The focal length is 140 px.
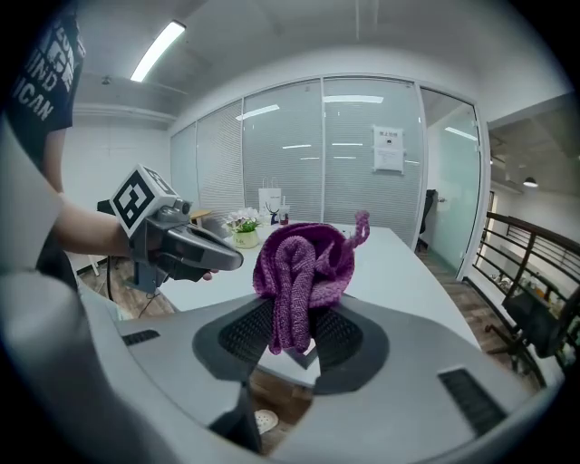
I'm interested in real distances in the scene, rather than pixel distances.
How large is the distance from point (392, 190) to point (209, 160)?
2524 millimetres

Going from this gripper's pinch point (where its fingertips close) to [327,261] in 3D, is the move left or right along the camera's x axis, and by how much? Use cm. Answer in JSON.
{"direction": "right", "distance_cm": 3.0}

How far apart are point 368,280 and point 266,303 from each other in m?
0.412

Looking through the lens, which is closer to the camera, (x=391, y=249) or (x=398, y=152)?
(x=391, y=249)

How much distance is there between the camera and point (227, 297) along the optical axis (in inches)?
12.78

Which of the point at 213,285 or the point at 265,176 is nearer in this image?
the point at 213,285

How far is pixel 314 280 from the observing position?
91 mm

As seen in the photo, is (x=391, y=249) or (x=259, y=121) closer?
(x=391, y=249)

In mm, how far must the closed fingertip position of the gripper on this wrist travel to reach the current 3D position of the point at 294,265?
30

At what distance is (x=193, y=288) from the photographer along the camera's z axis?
1.112 feet

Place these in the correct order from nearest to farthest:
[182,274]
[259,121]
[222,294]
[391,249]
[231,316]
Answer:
[231,316], [182,274], [222,294], [391,249], [259,121]

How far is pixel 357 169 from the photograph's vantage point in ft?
4.146

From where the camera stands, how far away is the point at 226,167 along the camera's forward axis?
1.776 metres

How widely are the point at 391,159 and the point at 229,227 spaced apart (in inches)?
60.39

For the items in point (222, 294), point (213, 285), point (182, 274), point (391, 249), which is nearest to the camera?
point (182, 274)

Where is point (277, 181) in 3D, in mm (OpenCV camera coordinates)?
(-170, -550, 1588)

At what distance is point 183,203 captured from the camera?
0.171 metres

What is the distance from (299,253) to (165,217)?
17.1cm

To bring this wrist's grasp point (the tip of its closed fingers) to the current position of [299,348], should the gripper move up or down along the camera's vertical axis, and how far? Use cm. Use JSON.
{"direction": "down", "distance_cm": 3.9}

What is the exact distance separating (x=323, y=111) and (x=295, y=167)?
70.2 cm

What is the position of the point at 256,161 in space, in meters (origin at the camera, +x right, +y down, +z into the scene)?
(-0.455, -0.833, 1.606)

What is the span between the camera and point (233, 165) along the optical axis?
1728mm

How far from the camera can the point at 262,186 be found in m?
1.665

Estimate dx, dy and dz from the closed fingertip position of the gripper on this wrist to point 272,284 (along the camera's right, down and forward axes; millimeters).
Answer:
(-7, -13, -14)

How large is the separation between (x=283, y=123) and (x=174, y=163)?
2.533 meters

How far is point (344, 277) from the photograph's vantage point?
0.086 meters

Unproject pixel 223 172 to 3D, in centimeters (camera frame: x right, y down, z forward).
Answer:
(-101.0, -80.9, 181.4)
